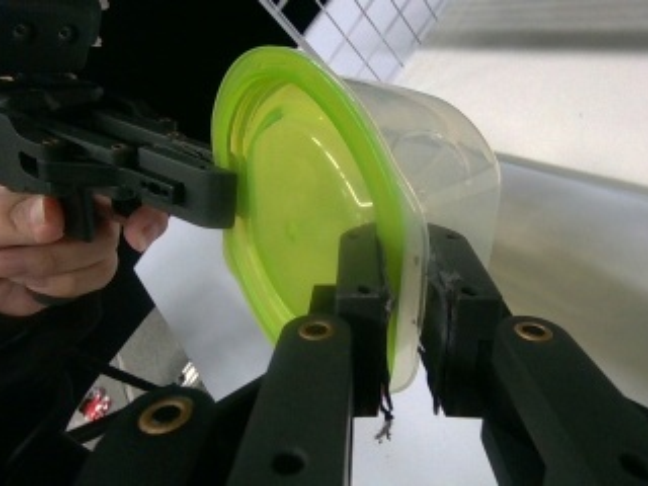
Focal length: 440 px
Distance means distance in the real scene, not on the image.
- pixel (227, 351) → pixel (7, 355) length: 14 cm
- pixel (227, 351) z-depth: 36 cm
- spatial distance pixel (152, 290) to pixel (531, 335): 47 cm
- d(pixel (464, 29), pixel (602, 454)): 35 cm
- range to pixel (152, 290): 48 cm
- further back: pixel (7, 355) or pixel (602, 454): pixel (7, 355)
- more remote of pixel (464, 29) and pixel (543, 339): pixel (464, 29)
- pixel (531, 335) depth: 7 cm
